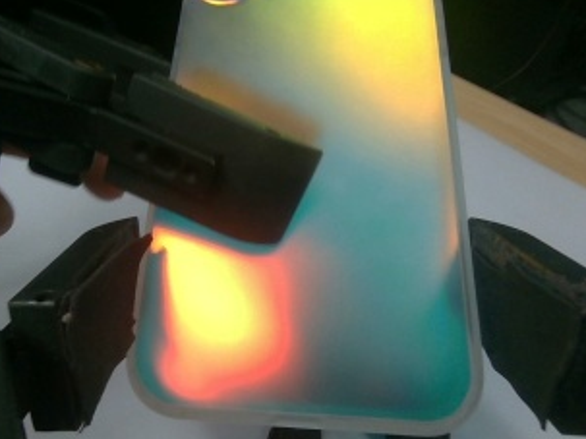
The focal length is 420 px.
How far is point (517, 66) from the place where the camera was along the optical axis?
4.456ft

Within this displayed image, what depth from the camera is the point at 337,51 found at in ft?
0.342

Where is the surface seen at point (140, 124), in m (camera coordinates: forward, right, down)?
(0.078, -0.029, -0.018)

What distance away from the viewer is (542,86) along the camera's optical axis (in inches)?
56.62

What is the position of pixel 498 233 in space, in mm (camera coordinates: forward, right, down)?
(84, 39, 3)

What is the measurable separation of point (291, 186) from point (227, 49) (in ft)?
0.149

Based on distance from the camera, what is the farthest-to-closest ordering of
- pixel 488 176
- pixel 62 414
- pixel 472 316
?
pixel 488 176, pixel 472 316, pixel 62 414

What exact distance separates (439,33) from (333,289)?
69mm

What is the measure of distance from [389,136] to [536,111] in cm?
169.9

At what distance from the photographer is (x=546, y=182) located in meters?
0.336

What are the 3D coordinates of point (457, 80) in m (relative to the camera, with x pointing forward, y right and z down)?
(0.481, 0.180, -0.154)

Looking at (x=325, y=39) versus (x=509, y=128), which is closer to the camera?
(x=325, y=39)

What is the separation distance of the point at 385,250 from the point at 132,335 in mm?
54

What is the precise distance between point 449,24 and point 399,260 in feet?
4.973

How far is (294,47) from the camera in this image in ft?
0.345

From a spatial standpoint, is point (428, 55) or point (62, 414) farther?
point (428, 55)

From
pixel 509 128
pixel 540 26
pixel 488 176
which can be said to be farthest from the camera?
pixel 540 26

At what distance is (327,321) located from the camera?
3.28 inches

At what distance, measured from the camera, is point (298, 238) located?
0.088 meters

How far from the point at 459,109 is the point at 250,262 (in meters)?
0.413

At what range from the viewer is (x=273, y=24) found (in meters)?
0.109

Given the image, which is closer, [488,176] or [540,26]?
[488,176]

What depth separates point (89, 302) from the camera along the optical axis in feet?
0.215
